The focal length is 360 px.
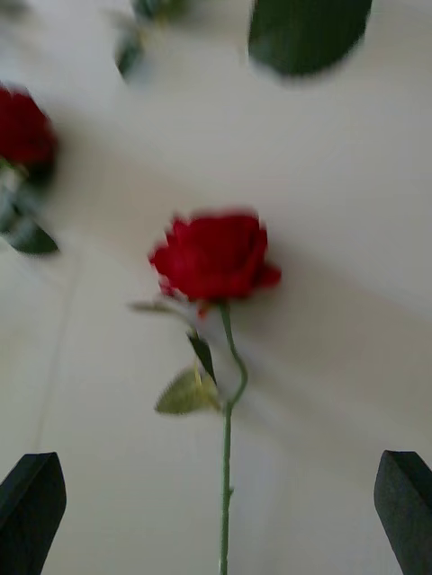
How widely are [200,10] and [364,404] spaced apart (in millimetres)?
373

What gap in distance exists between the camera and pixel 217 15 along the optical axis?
1.061 feet

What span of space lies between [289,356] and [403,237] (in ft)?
0.383

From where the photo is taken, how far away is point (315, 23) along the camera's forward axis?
27.0cm

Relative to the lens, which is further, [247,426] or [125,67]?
[125,67]

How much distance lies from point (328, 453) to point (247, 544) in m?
0.090

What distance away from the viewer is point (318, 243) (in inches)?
10.46

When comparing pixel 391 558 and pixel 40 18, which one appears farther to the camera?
pixel 40 18

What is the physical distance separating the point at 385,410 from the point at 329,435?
0.041 meters

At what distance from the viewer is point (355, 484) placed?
23.6cm

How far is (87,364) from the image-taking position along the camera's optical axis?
0.317 m

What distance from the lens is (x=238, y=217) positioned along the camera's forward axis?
0.780 ft

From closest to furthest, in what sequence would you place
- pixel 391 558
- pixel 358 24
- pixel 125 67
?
1. pixel 391 558
2. pixel 358 24
3. pixel 125 67

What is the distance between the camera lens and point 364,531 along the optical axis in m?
0.230

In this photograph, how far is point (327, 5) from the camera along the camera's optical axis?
267 mm

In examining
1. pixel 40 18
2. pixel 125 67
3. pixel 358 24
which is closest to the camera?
pixel 358 24

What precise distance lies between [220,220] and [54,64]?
0.309m

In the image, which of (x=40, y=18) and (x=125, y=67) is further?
(x=40, y=18)

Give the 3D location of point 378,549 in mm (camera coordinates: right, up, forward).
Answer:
(108, -169, 226)

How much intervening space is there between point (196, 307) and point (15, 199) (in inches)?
9.17

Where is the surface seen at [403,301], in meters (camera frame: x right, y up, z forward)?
(0.132, -0.009, 0.241)

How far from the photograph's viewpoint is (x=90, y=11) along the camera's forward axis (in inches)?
14.89

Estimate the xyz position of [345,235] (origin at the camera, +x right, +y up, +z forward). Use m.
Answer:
(0.098, 0.039, 0.260)
